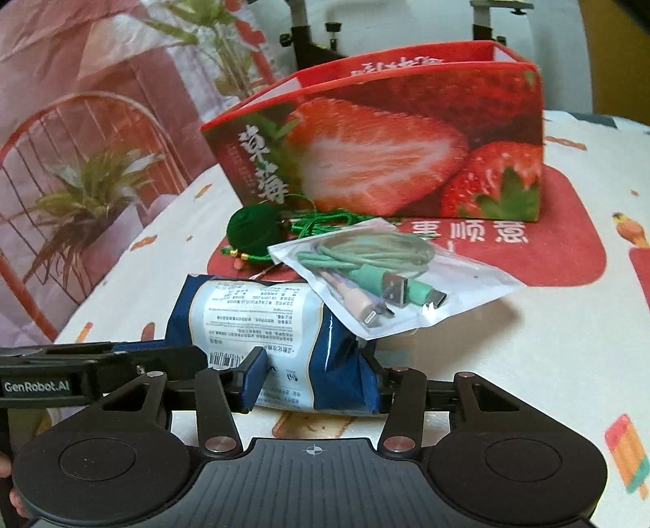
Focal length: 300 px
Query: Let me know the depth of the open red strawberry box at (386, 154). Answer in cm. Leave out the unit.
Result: 22.0
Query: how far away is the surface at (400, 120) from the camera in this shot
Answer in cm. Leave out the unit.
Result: 19.2
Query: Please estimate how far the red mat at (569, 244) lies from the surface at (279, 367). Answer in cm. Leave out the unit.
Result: 22.7
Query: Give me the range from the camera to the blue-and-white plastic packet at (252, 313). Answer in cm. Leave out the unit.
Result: 14.5
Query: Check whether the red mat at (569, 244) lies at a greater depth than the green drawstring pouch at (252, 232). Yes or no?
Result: No.
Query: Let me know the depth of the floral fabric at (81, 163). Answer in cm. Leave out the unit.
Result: 36.5
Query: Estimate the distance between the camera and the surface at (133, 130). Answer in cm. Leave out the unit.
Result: 44.4
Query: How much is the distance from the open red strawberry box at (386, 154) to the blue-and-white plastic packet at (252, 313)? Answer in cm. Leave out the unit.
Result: 16.3
